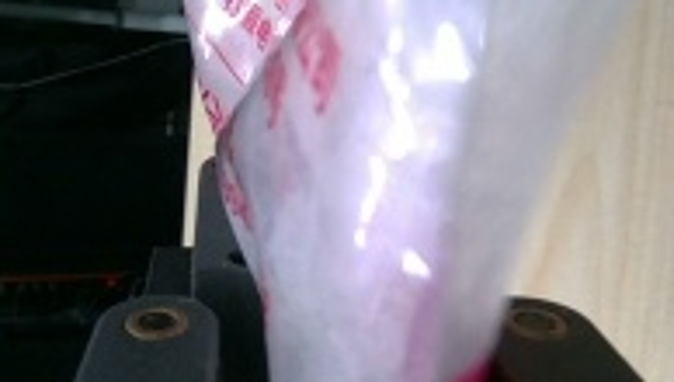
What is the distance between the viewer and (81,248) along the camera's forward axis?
1765 millimetres

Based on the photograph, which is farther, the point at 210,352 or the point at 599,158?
the point at 599,158

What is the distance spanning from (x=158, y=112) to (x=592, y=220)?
1.69m

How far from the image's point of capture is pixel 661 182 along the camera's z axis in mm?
215

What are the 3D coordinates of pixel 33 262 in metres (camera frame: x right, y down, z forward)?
(-0.725, 0.169, 1.727)

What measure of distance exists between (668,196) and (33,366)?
160.9cm

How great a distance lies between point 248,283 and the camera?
9.1 cm

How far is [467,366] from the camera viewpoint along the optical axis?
0.07 m

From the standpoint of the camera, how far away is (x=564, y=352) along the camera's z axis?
3.00 inches

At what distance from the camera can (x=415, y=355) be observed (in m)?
0.07

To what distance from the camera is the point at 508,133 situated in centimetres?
6.8

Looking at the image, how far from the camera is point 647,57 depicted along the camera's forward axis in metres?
0.22

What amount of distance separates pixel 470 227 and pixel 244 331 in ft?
0.11

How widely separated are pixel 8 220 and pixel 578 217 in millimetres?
1671

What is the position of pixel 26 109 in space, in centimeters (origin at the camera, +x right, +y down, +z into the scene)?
(-73.0, -19.2, 170.8)

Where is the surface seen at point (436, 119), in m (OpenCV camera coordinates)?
(0.008, -0.006, 0.068)

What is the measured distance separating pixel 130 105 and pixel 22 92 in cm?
25.2

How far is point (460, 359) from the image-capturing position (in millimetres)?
70

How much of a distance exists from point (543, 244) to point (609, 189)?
31 mm
